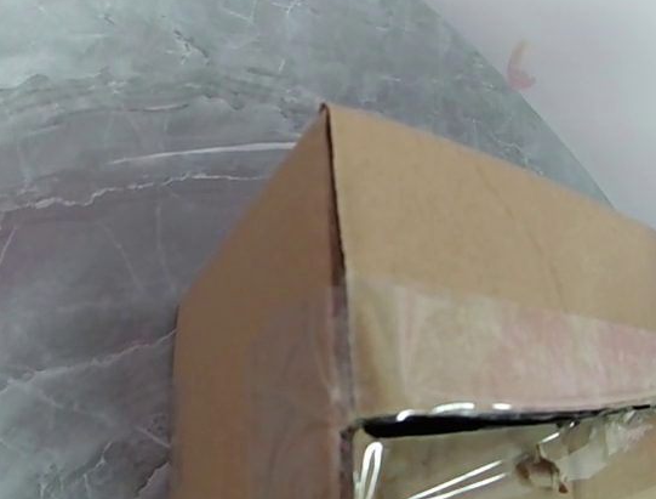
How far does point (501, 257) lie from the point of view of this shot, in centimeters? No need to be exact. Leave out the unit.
11
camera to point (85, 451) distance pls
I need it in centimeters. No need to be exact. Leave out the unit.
20
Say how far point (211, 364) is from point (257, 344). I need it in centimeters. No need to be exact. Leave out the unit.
5
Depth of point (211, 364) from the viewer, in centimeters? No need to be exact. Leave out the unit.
16
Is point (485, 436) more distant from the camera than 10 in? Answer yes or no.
no
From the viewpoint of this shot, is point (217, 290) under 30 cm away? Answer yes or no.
yes
